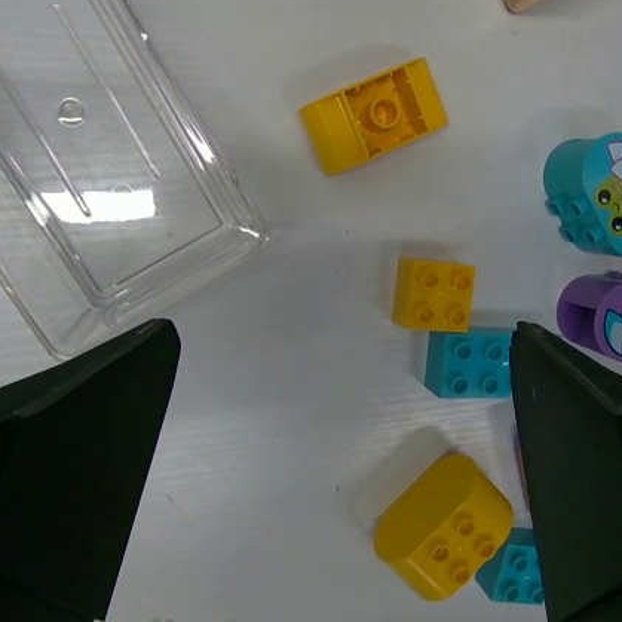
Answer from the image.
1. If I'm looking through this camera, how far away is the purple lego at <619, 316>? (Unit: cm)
Around 27.9 centimetres.
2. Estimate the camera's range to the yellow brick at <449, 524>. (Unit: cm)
It's 25.9 centimetres away.
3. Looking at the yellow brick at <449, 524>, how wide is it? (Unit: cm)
About 5.8 centimetres, judging by the image.
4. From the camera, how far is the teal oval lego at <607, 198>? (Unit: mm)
270 millimetres, roughly.
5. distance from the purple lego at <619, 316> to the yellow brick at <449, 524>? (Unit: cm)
My estimate is 12.6 centimetres.
